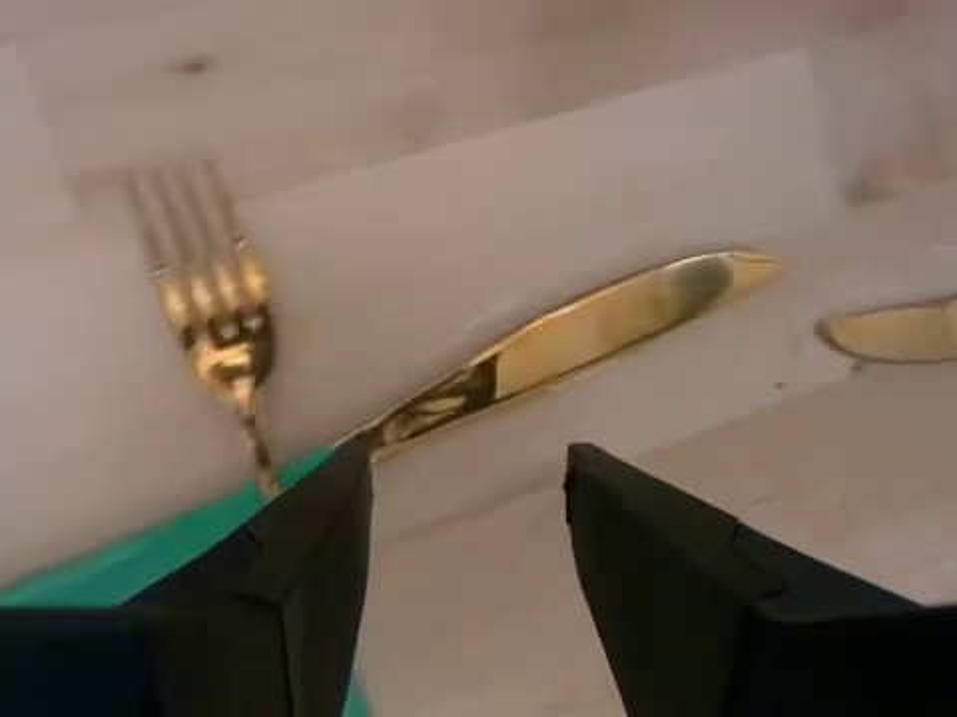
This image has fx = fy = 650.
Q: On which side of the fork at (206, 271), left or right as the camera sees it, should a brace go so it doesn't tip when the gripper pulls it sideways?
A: right
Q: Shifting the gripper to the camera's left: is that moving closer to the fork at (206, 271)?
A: yes
